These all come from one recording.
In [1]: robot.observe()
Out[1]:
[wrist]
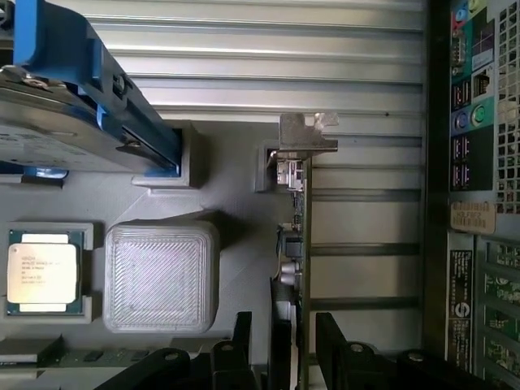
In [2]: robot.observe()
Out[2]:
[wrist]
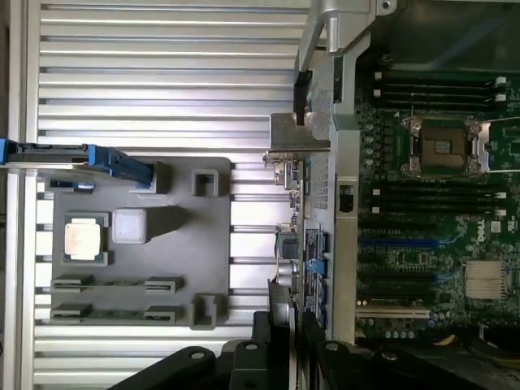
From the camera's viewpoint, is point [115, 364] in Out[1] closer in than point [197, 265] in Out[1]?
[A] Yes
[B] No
B

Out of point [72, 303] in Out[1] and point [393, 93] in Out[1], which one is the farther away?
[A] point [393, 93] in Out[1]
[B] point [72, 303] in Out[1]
A

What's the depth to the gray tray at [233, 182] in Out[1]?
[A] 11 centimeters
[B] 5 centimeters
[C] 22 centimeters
C

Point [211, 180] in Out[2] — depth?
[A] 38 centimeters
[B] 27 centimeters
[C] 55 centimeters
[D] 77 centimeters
A

